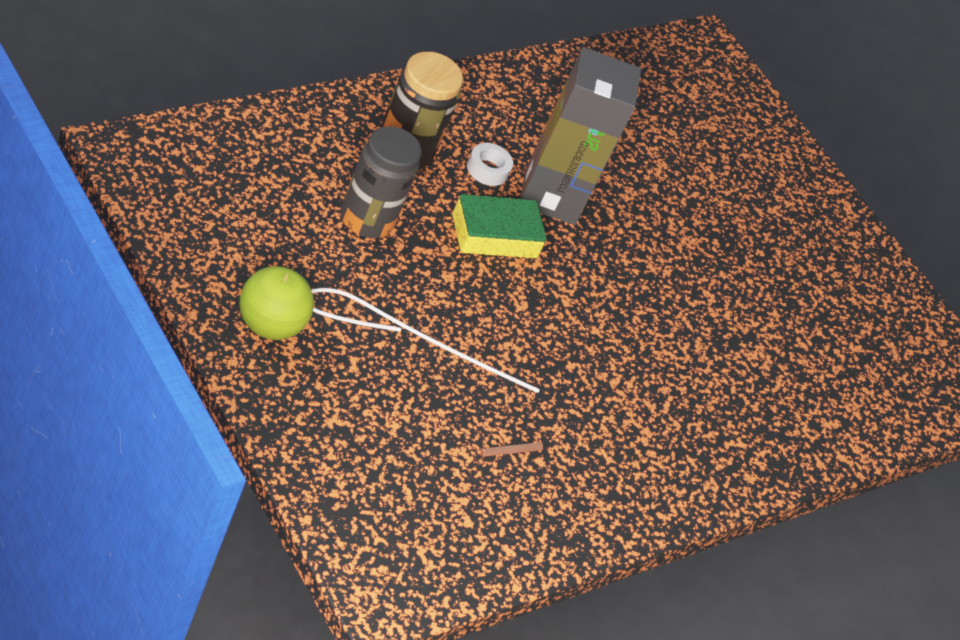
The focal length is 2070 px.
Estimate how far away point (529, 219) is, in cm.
237.6
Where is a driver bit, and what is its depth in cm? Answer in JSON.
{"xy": [511, 449], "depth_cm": 217.9}
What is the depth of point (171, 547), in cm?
163.0
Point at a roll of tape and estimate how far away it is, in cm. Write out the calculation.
Pixel: (492, 156)
Edge pixels: (471, 155), (508, 173)
Apparent size = √((508 - 471)² + (173 - 155)²) = 41 px
Real size ≈ 4.8 cm
Depth = focal length × real size / apparent size = 2070 × 4.8 / 41 = 242.3 cm
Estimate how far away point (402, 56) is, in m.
3.50
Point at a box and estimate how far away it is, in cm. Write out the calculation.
Pixel: (580, 134)
Edge pixels: (548, 120), (612, 150)
Apparent size = √((612 - 548)² + (150 - 120)²) = 71 px
Real size ≈ 8.3 cm
Depth = focal length × real size / apparent size = 2070 × 8.3 / 71 = 242.0 cm
